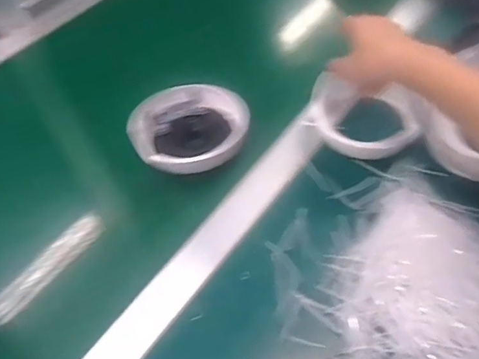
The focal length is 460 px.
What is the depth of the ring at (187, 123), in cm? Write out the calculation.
Opposite edges: (125, 129), (249, 129)
True size ≈ 14.0 cm
Size in pixels = 249 - 125 = 124 px
Depth = focal length * true size / size in pixels = 460 * 14.0 / 124 = 51.9 cm
